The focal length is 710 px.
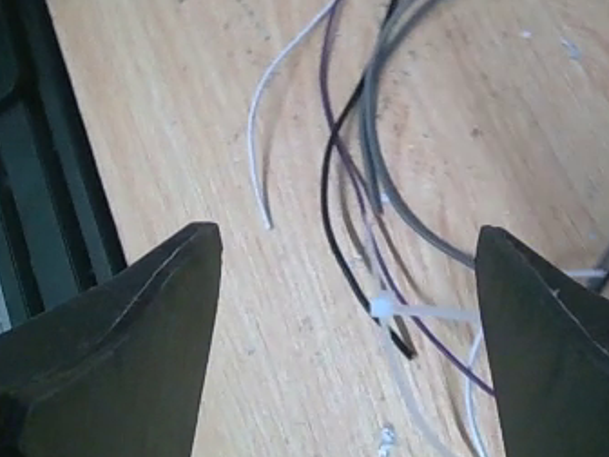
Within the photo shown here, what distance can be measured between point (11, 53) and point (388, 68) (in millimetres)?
177

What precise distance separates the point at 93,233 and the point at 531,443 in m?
0.240

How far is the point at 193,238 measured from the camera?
0.134 metres

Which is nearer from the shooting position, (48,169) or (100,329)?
(100,329)

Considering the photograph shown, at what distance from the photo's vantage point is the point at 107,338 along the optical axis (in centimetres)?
9.0

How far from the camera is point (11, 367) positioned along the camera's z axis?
0.079 m

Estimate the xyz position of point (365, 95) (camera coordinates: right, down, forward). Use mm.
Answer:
(23, -49, 261)

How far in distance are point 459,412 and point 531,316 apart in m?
0.146

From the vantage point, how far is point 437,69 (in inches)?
9.95

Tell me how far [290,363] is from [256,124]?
0.093 meters

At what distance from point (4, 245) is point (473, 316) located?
0.694 ft

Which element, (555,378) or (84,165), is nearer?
(555,378)

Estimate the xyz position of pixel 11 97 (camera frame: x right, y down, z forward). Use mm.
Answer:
(-132, -60, 329)

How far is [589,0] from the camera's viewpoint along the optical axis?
0.230 m

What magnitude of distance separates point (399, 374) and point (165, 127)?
14.0 cm

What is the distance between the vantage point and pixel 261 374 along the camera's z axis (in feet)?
0.906

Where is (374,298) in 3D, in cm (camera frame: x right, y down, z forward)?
(2.5, 2.5, 25.8)

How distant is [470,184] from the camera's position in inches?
9.66

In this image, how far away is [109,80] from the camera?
0.318 metres

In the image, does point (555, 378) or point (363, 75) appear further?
point (363, 75)

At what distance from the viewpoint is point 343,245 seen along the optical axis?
0.265 metres

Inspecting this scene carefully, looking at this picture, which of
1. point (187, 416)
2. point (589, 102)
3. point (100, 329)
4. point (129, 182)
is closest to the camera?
point (100, 329)

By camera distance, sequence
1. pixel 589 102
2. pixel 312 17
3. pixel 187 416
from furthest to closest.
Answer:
1. pixel 312 17
2. pixel 589 102
3. pixel 187 416
